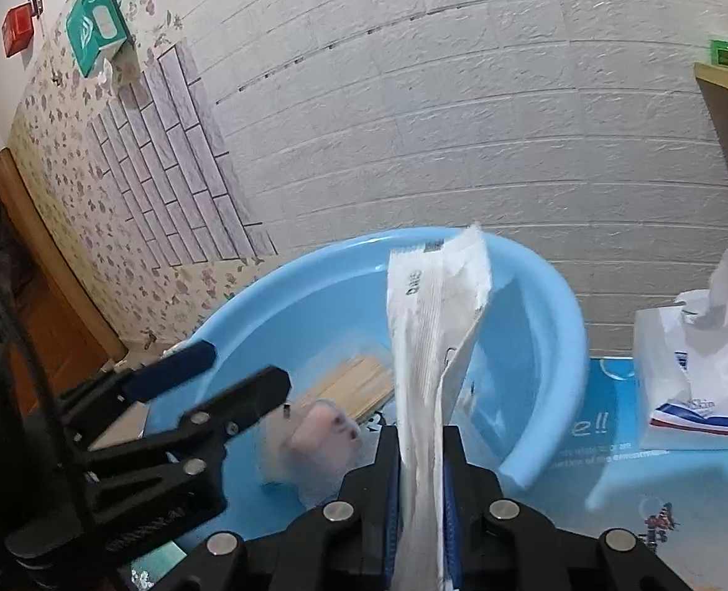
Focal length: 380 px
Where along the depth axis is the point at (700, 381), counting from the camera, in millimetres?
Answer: 142 millimetres.
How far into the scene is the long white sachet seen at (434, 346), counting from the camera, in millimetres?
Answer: That's 128 millimetres.
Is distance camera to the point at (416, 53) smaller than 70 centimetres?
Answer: yes
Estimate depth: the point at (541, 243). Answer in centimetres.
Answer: I'd estimate 61.6 centimetres.
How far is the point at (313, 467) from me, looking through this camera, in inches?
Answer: 7.5 inches from the camera.
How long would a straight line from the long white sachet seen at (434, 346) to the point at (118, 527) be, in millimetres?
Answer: Approximately 120 millimetres.
